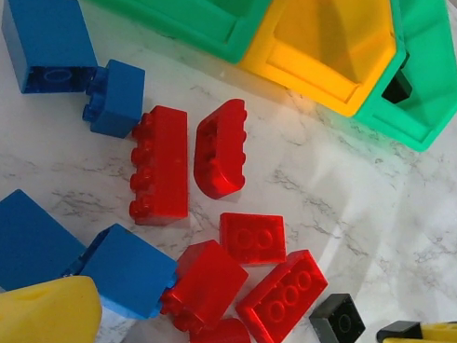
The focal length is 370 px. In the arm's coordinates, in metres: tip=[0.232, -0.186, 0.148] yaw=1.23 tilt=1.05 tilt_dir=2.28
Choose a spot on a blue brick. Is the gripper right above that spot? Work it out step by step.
Blue brick: at (44, 31)
Spot straight below the gripper: (134, 302)
Offset right in the picture ≈ -0.062 m
Offset up in the picture ≈ 0.124 m
Picture right, in the arm's axes = (cos(yaw), sin(yaw)) = (cos(1.23), sin(1.23)) = (0.334, 0.942)
Picture up, in the arm's axes = (-sin(yaw), cos(yaw)) = (-0.942, 0.334)
Move = offset right · picture right + offset up · picture up = -0.062 · (0.334, 0.942) + 0.124 · (-0.942, 0.334) = (-0.138, -0.017) m
Goal = tip + move = (0.232, -0.186) + (-0.138, -0.017) = (0.094, -0.203) m
Distance to move = √((-0.138)² + (-0.017)²) = 0.139 m
Lined up (within 0.02 m)? 0.139 ≥ 0.02, so no
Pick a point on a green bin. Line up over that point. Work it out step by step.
Green bin: at (206, 4)
Spot straight below the gripper: (134, 302)
Offset right in the picture ≈ 0.014 m
Offset up in the picture ≈ 0.179 m
Picture right, in the arm's axes = (cos(yaw), sin(yaw)) = (cos(1.23), sin(1.23)) = (0.334, 0.942)
Picture up, in the arm's axes = (-sin(yaw), cos(yaw)) = (-0.942, 0.334)
Move = offset right · picture right + offset up · picture up = 0.014 · (0.334, 0.942) + 0.179 · (-0.942, 0.334) = (-0.164, 0.073) m
Goal = tip + move = (0.232, -0.186) + (-0.164, 0.073) = (0.068, -0.113) m
Distance to move = √((-0.164)² + 0.073²) = 0.180 m
Already lined up (within 0.02 m)? 0.180 ≥ 0.02, so no
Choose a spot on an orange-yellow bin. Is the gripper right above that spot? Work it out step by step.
Orange-yellow bin: at (323, 43)
Spot straight below the gripper: (134, 302)
Offset right in the picture ≈ 0.160 m
Offset up in the picture ≈ 0.252 m
Picture right, in the arm's axes = (cos(yaw), sin(yaw)) = (cos(1.23), sin(1.23)) = (0.334, 0.942)
Picture up, in the arm's axes = (-sin(yaw), cos(yaw)) = (-0.942, 0.334)
Move = offset right · picture right + offset up · picture up = 0.160 · (0.334, 0.942) + 0.252 · (-0.942, 0.334) = (-0.184, 0.235) m
Goal = tip + move = (0.232, -0.186) + (-0.184, 0.235) = (0.048, 0.049) m
Distance to move = √((-0.184)² + 0.235²) = 0.298 m
Lined up (within 0.02 m)? 0.298 ≥ 0.02, so no
